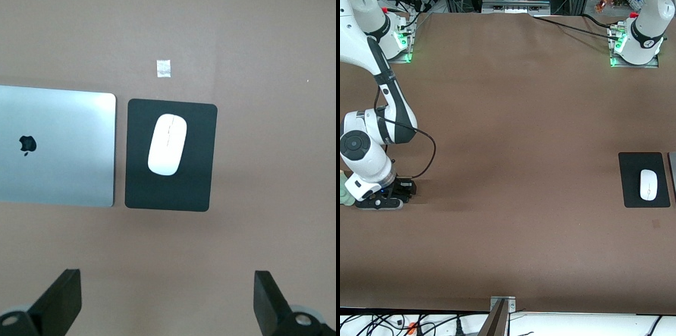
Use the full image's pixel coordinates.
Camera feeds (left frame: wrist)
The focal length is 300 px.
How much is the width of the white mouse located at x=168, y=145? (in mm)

Somewhere near 57 mm.

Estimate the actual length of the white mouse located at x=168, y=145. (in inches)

It's about 4.4 in long.

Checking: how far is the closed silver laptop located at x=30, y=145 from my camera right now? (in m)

Its depth is about 0.529 m.

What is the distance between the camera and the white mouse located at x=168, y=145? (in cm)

Depth: 52.8 cm.

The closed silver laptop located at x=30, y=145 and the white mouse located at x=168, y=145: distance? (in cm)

They're about 25.0 cm apart.

